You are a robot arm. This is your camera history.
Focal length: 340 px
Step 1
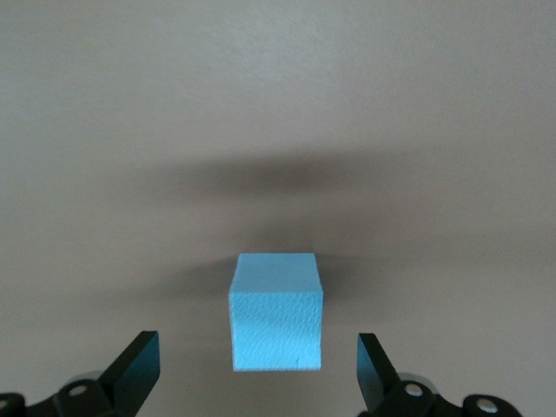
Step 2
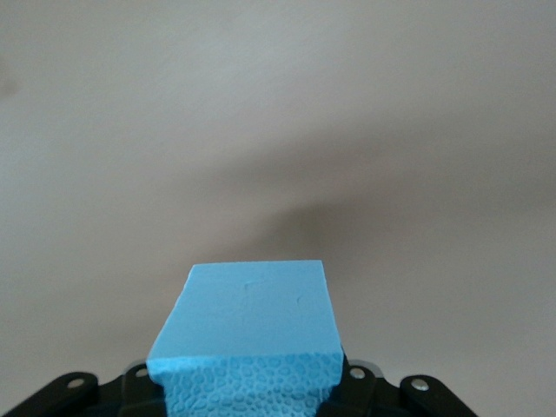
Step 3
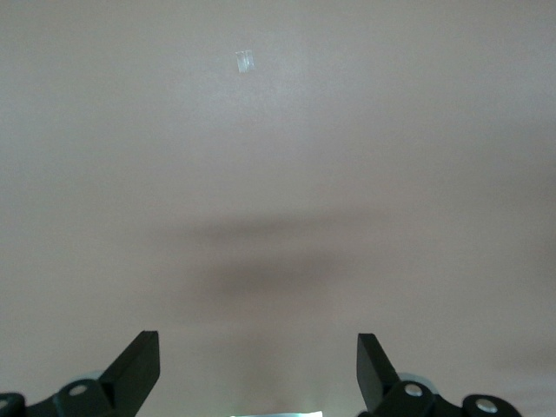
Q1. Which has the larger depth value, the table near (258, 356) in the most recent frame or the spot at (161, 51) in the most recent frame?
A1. Farther: the table near (258, 356) in the most recent frame

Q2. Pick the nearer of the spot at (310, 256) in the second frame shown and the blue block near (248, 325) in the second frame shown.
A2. The blue block near (248, 325) in the second frame shown is the nearer one.

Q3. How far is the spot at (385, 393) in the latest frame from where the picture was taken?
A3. It's roughly 11.1 centimeters from the lens.

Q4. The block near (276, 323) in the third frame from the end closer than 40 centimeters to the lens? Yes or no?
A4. yes

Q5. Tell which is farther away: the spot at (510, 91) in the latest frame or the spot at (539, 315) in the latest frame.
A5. the spot at (539, 315) in the latest frame

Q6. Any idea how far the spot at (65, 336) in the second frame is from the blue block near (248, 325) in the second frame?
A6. 35.4 centimeters

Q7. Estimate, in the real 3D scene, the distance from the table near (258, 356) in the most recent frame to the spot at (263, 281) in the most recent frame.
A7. That's roughly 15.3 centimeters.

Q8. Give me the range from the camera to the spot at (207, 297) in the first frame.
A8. Somewhere near 28.2 centimeters.

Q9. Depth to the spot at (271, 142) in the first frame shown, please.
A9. 24.1 centimeters or so.

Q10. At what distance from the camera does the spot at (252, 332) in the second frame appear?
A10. 11.3 centimeters or so.

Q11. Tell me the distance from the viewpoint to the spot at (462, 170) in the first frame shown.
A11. I'd say 24.9 centimeters.

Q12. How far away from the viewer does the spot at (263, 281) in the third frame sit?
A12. Roughly 59.8 centimeters.

